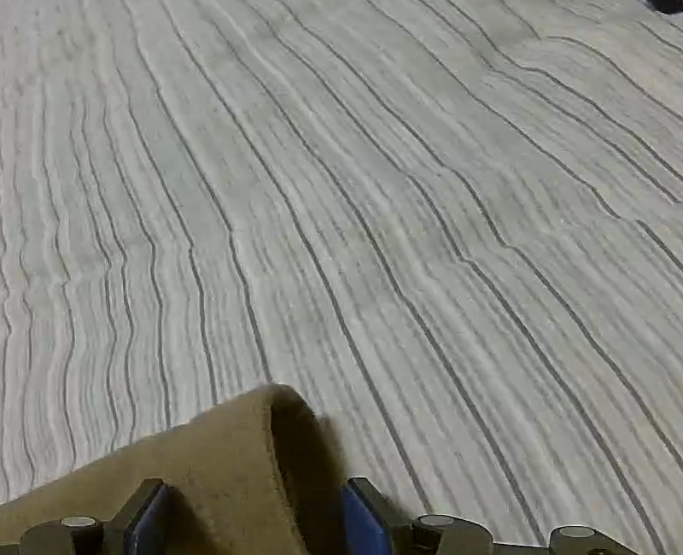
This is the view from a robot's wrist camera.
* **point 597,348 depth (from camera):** 0.182 meters
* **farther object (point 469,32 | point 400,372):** point 469,32
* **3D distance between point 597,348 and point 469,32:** 0.173 meters
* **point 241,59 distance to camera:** 0.345 meters
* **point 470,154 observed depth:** 0.244 meters
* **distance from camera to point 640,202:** 0.204 meters
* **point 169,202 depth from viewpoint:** 0.296 meters
